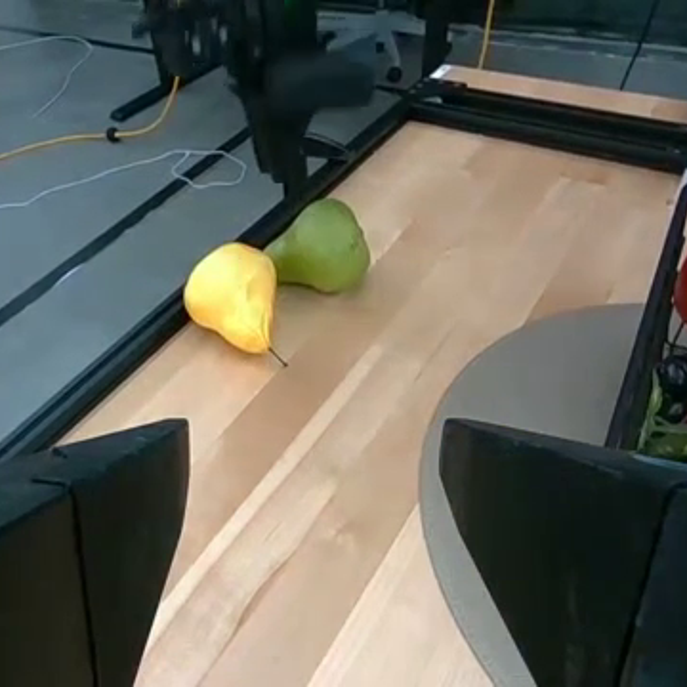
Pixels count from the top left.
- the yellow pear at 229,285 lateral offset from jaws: 36 mm left.
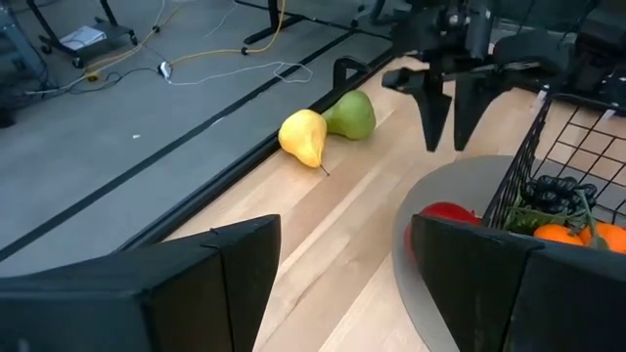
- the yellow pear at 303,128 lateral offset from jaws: 32 mm left.
